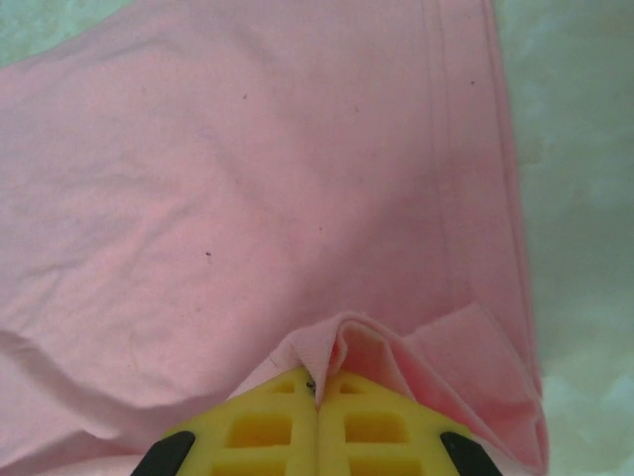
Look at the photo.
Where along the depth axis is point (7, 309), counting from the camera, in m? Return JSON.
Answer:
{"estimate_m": 0.241}
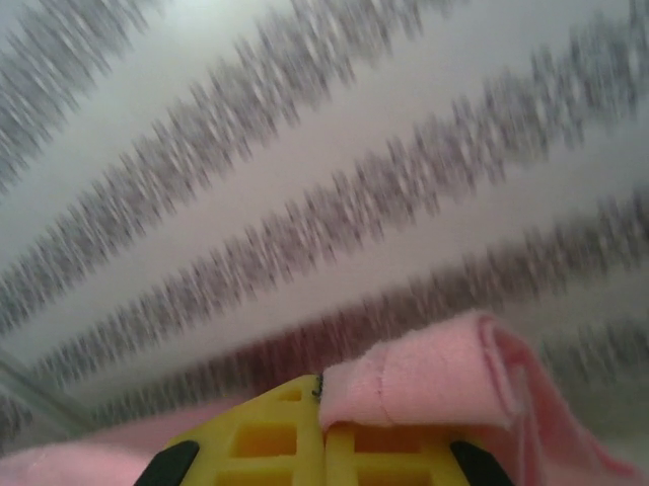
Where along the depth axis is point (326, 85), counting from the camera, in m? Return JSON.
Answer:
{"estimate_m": 0.323}
